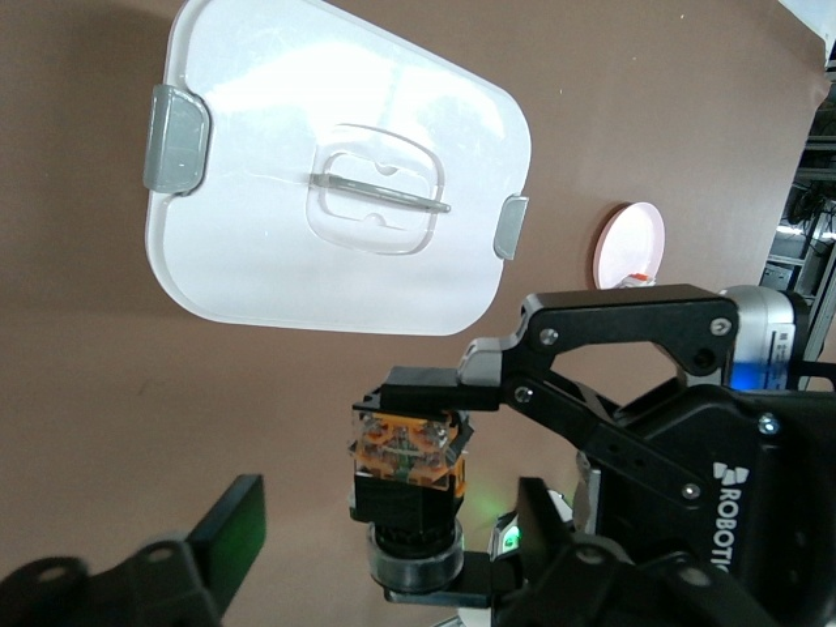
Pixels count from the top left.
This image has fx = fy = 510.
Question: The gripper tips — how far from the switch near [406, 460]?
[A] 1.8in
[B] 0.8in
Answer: [B] 0.8in

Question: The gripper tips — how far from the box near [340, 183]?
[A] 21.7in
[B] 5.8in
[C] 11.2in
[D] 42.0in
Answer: [C] 11.2in

